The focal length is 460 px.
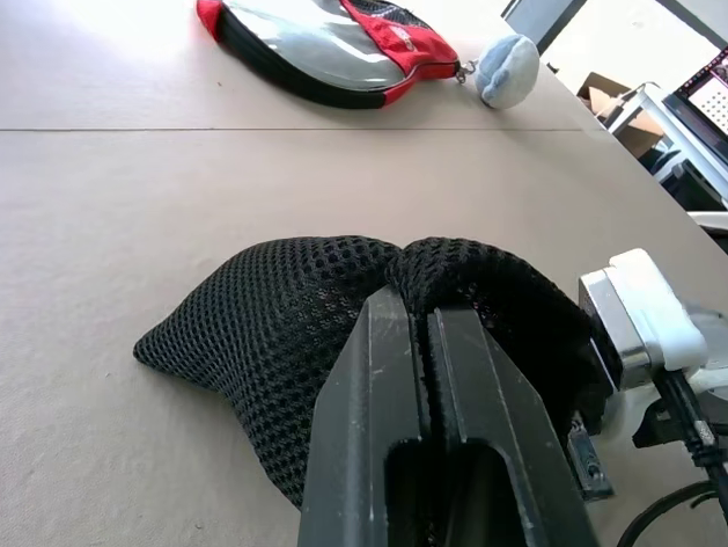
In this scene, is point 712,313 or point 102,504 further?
point 712,313

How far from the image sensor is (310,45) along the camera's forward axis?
345mm

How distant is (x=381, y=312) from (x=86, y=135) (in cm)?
20.6

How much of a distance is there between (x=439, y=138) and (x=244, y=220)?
23.1 cm

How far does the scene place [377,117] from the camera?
0.372 metres

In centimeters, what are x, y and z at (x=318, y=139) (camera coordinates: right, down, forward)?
(-3.1, -9.2, 31.1)

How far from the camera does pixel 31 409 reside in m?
0.143

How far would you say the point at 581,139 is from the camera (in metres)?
0.599

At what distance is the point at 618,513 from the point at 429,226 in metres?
0.198

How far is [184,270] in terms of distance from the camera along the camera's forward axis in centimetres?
20.0

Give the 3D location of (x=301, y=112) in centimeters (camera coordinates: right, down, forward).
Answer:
(-4.4, -11.3, 32.0)

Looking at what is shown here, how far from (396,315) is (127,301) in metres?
0.141

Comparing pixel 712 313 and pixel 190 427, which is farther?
pixel 712 313

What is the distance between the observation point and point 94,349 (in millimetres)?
162

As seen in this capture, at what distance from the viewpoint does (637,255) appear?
0.589ft

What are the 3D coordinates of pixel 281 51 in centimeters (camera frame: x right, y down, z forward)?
(-5.7, -15.5, 31.5)

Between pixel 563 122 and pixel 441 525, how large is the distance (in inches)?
25.35

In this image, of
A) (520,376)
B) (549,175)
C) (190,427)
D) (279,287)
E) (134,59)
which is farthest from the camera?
(549,175)

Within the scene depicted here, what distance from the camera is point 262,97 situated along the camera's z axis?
0.308 m

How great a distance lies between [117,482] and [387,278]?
0.112 meters

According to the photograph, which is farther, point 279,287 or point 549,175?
point 549,175

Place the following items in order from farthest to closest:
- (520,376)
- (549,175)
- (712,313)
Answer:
(549,175)
(712,313)
(520,376)

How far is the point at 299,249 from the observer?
13.4cm
